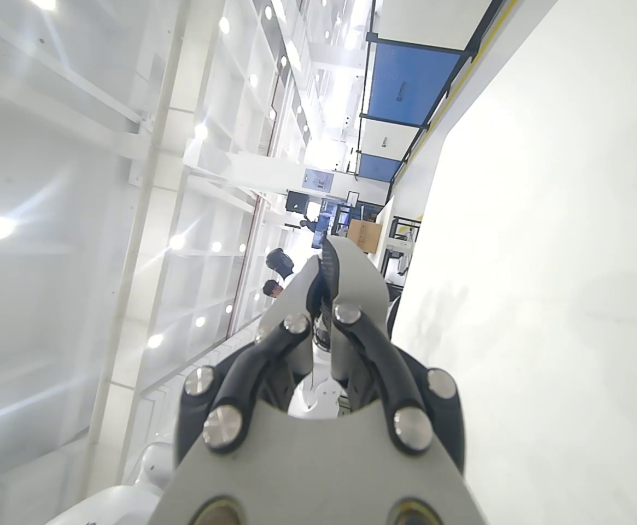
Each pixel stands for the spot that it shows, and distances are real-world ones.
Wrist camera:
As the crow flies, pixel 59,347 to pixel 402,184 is 492.7 cm.
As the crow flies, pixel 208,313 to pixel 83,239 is 242.8 cm.
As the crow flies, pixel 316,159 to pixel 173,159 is 304.7 cm.
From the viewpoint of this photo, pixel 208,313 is 467.6 cm away.
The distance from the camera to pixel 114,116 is 267.6 cm.
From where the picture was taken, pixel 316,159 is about 524.4 cm away.
